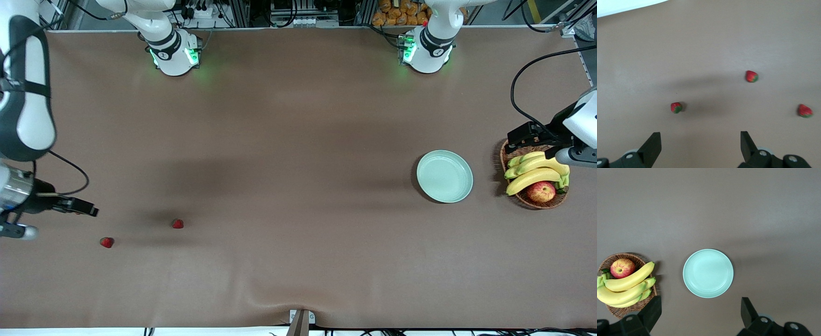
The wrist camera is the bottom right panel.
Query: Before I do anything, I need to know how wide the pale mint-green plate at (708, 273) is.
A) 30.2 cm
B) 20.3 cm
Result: B
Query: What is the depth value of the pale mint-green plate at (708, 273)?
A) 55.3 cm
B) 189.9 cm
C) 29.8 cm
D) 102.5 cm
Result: A
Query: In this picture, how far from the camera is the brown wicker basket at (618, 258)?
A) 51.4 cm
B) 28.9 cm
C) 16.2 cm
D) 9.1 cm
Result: A
